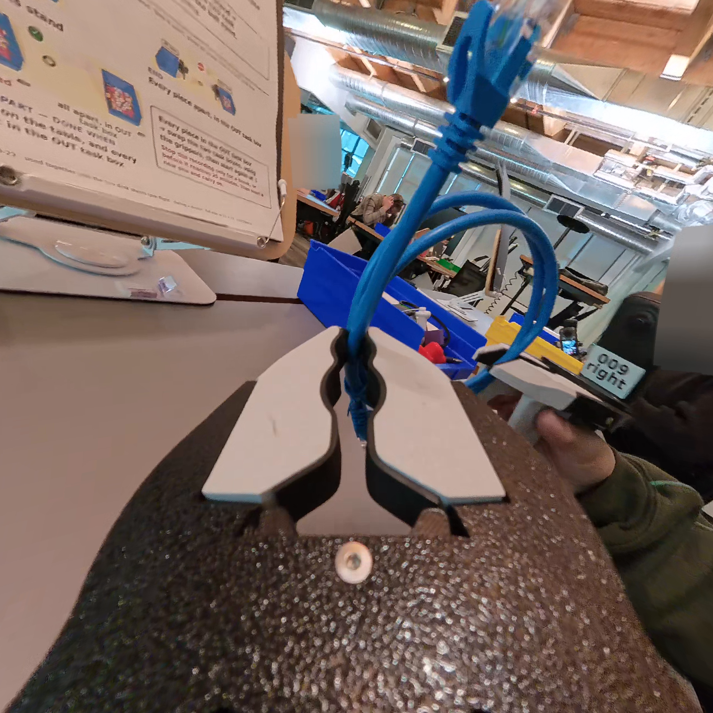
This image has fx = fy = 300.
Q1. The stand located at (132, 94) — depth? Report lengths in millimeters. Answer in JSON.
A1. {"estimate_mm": 229}

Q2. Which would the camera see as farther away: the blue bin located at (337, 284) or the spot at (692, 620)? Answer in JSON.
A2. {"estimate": "blue bin located at (337, 284)"}

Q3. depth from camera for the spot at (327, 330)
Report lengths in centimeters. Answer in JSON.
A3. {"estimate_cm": 12.1}

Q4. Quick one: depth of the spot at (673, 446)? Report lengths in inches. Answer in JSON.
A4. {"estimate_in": 29.5}

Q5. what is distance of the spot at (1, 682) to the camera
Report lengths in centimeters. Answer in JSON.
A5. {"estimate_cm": 10.3}

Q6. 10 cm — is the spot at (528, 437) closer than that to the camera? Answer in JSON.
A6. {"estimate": false}

